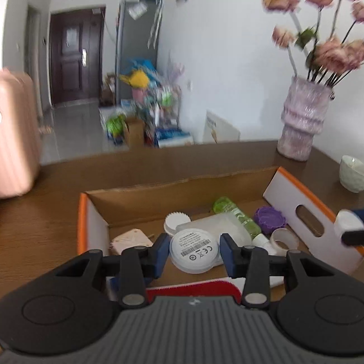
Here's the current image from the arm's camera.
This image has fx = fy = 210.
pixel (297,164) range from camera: 526 millimetres
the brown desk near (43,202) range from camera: 326 millimetres
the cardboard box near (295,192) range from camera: 313 millimetres
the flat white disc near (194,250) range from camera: 131 millimetres
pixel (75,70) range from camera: 3456 millimetres
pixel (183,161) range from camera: 478 millimetres
